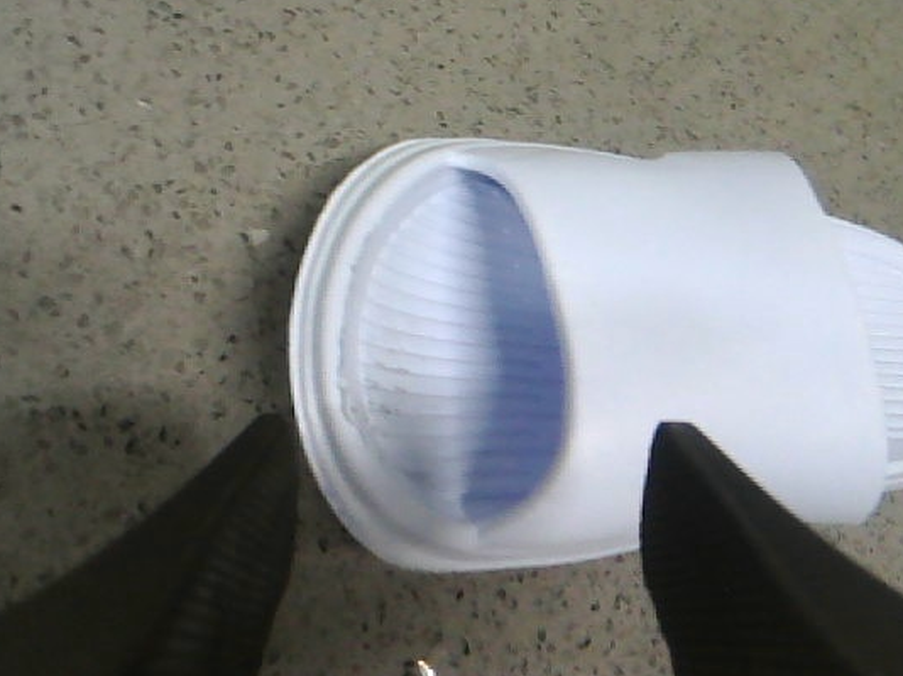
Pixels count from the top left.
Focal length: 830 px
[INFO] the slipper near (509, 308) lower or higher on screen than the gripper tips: higher
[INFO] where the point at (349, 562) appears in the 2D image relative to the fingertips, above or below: below
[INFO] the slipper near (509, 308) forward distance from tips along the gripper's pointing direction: 0.061 m
